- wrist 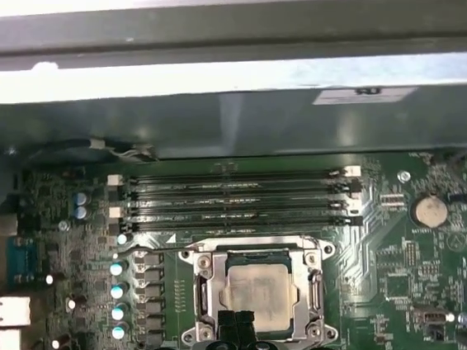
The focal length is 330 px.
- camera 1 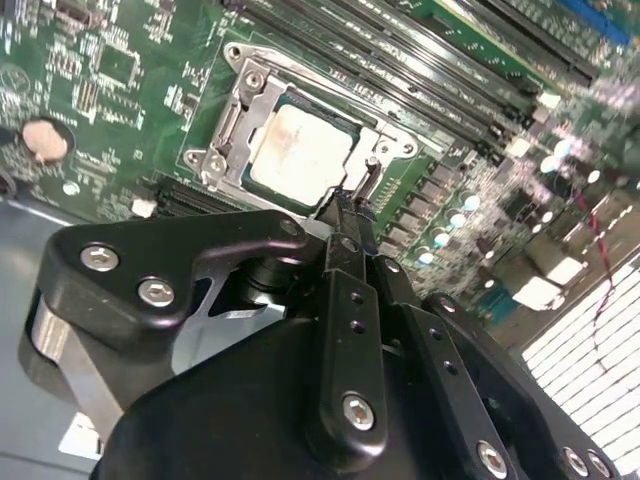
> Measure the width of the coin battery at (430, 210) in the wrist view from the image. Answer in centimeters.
2.2 centimetres
